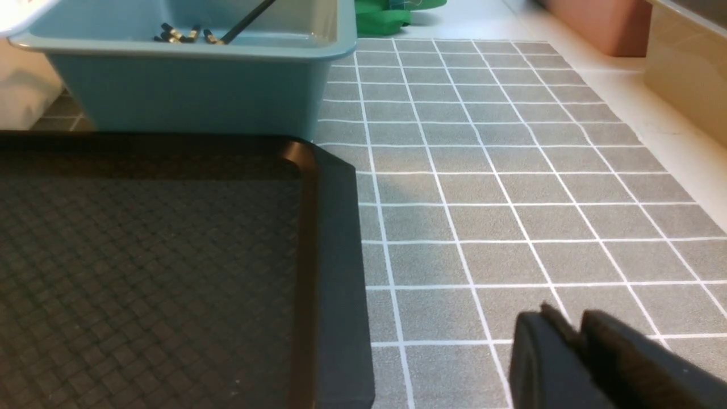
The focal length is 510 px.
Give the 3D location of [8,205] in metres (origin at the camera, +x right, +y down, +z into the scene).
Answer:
(-0.249, -0.006, 0.352)

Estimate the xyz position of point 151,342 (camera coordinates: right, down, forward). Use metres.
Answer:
(-0.118, 0.068, 0.274)

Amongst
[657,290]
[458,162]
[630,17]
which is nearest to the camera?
[657,290]

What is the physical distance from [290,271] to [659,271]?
243 mm

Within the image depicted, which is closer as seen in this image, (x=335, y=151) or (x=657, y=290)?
(x=657, y=290)

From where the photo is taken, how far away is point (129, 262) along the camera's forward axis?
1.042 ft

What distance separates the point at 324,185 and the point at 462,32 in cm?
42.2

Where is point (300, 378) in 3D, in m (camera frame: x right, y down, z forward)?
(-0.038, 0.083, 0.262)

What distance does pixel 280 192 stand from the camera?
1.253 feet

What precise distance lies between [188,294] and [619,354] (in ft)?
0.851

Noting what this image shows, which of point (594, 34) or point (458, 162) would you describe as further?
point (594, 34)

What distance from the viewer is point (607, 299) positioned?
12.74 inches

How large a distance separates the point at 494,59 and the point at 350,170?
33.1cm

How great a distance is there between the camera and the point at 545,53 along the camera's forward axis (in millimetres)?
637

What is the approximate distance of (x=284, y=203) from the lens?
0.371 metres

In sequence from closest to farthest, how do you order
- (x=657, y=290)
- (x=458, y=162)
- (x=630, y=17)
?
(x=657, y=290)
(x=458, y=162)
(x=630, y=17)

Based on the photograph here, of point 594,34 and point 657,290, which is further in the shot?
point 594,34

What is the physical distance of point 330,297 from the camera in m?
0.270

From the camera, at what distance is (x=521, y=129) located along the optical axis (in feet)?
1.593

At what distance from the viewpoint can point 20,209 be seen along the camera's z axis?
1.146 feet

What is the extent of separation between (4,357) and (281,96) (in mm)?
237

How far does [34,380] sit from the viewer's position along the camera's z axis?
25.2 cm

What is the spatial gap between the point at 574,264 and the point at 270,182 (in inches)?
8.84
